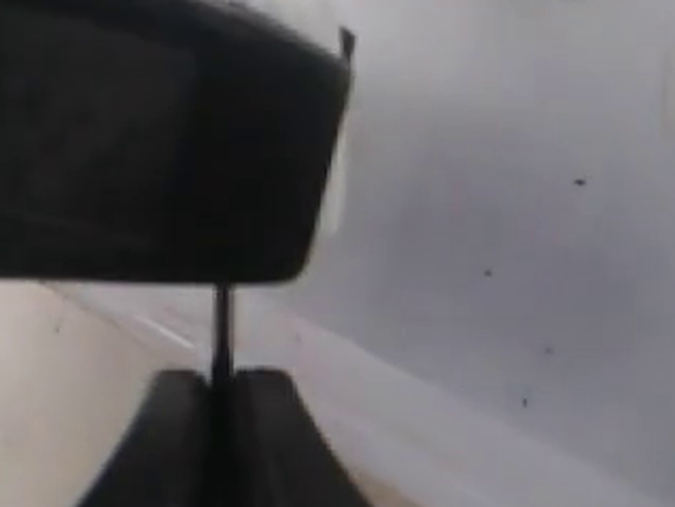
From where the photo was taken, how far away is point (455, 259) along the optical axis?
0.193 metres

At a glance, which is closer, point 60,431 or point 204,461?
point 204,461

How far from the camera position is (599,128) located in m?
0.185

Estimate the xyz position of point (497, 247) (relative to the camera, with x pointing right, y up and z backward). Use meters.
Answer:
(0.028, 0.001, -0.190)

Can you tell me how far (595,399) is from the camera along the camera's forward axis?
7.20 inches

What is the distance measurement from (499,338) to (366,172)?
0.128ft

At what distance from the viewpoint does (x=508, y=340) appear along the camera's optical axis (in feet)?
0.619

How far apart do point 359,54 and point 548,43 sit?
1.39 inches

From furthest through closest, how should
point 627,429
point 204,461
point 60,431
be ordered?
point 60,431 → point 627,429 → point 204,461

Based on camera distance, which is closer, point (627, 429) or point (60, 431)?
point (627, 429)

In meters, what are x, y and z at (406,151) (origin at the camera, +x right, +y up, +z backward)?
(0.013, 0.019, -0.197)

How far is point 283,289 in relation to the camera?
0.205 m

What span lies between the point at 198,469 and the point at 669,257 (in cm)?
10.9

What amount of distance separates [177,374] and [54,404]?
0.120m

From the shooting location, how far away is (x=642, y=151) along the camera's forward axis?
182mm

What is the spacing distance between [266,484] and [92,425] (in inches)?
5.43

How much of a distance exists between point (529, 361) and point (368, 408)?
30 mm

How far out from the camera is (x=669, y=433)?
17.9 centimetres

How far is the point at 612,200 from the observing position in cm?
18.3

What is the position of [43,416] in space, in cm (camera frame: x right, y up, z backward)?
(-6.4, -3.6, -22.6)

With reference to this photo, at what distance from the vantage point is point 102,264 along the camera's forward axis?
86mm

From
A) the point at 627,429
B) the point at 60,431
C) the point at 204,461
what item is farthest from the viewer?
the point at 60,431

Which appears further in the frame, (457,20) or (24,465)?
(24,465)
